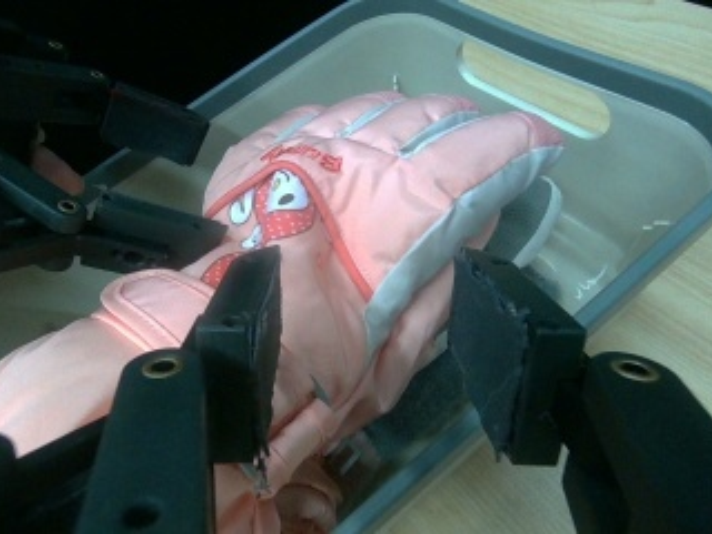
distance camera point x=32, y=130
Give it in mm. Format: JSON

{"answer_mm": 172}

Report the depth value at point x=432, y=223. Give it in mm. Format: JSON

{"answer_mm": 143}

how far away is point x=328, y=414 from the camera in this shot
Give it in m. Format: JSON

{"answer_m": 0.141}

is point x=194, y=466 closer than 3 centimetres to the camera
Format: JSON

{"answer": false}

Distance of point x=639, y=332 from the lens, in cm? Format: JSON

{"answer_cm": 22.1}

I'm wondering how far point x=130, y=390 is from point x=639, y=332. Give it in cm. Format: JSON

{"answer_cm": 22.2}

